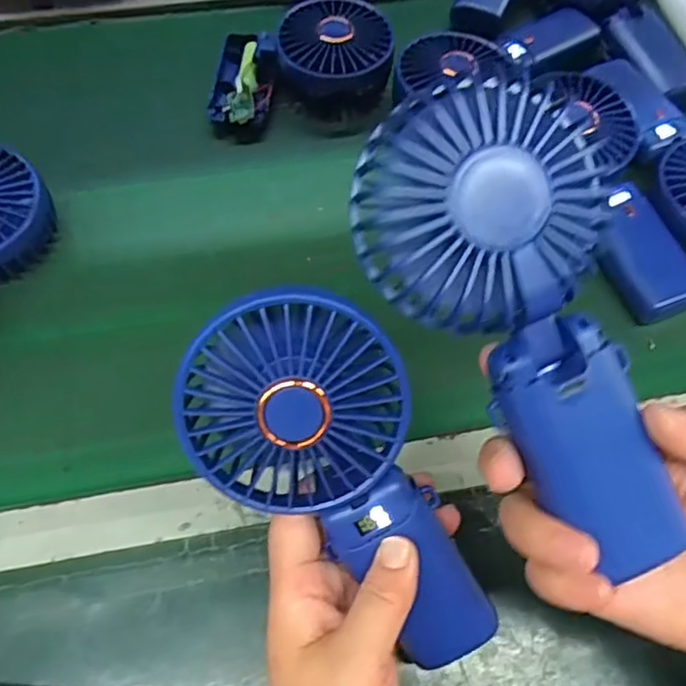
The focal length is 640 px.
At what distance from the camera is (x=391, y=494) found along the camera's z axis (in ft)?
0.872

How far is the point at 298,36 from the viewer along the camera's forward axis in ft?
1.519

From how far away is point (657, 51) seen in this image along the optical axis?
1.604 ft

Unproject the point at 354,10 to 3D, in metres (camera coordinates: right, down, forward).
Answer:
(0.009, -0.248, 0.476)

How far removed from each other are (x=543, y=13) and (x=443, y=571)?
0.467 m

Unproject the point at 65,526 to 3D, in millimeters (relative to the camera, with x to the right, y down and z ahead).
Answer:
(-149, 99, 343)

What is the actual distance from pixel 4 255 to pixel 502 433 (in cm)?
31.8

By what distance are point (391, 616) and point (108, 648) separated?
15.9 cm

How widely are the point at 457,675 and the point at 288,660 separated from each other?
0.108 meters

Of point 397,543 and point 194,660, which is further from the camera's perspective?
point 194,660

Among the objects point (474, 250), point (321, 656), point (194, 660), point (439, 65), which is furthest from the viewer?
point (439, 65)

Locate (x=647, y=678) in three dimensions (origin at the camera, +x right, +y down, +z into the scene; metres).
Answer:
(0.151, 0.167, 0.317)

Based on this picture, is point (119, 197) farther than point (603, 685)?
Yes

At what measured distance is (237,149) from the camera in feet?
1.551

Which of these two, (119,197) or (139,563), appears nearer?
(139,563)

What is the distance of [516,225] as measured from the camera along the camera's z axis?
0.660 feet

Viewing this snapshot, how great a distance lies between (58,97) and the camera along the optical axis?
0.533m

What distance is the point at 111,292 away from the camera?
0.446 m

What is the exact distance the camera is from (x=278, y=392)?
0.774 feet

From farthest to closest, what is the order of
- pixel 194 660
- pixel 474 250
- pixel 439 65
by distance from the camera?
pixel 439 65, pixel 194 660, pixel 474 250

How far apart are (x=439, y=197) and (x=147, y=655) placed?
0.853 feet

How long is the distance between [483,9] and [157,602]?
0.489 metres

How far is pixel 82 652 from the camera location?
0.313 metres
